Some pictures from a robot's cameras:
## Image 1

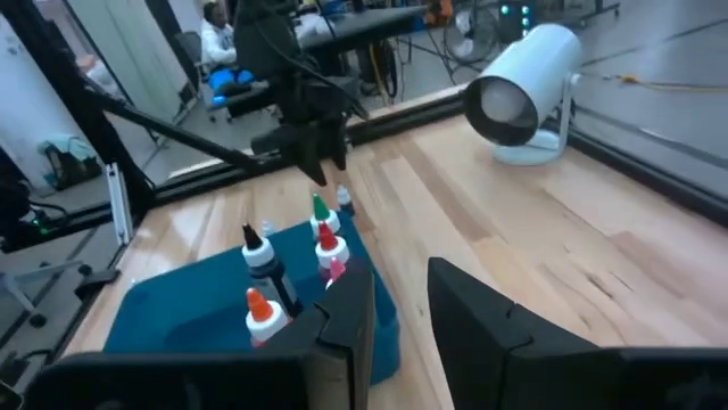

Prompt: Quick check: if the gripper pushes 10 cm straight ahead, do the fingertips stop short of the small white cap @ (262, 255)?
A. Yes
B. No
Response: A

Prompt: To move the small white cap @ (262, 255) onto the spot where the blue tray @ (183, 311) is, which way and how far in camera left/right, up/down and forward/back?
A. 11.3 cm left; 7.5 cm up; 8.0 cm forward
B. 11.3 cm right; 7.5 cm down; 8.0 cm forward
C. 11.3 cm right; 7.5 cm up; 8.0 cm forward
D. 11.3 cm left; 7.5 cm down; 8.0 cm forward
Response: D

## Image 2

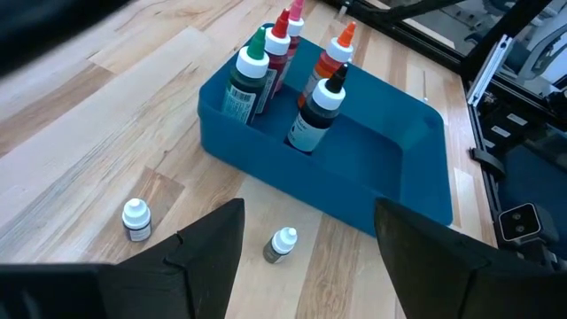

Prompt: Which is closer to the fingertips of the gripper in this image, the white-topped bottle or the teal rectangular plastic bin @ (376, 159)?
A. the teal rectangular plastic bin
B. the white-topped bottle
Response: B

